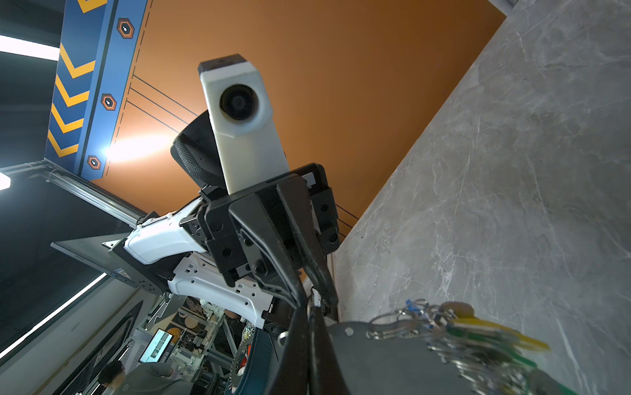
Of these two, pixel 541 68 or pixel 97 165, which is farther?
pixel 97 165

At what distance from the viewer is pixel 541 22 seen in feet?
1.22

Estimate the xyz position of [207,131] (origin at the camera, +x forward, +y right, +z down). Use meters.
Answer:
(0.207, -0.094, -0.052)

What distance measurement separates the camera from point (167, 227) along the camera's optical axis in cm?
32.0

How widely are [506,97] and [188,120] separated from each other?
731 mm

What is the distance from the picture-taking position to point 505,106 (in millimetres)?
349

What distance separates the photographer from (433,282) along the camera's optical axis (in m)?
0.31

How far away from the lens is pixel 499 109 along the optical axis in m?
0.36

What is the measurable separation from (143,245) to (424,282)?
438 mm

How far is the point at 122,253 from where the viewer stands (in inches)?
14.67

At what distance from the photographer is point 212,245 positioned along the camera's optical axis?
0.497 ft

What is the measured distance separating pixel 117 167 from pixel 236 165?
0.78 metres

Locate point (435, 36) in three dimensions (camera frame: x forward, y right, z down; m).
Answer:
(0.542, 0.314, -0.355)

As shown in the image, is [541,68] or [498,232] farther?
[541,68]

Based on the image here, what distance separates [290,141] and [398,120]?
307 millimetres

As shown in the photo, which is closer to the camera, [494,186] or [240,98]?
[240,98]

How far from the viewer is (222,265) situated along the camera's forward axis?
0.525ft
